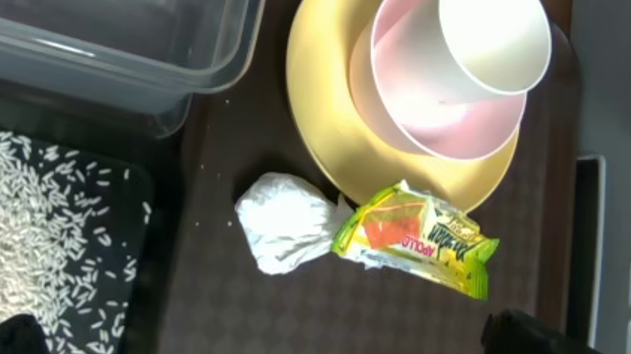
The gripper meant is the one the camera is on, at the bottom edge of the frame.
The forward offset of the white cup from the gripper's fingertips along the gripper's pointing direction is 19.6cm.
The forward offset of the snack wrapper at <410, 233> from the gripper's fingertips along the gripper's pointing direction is 17.4cm.
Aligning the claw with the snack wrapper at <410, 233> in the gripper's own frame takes 8.9cm right and 9.2cm down.
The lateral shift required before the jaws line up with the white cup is 11.0cm right.
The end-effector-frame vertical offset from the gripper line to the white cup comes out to 1.2cm up.
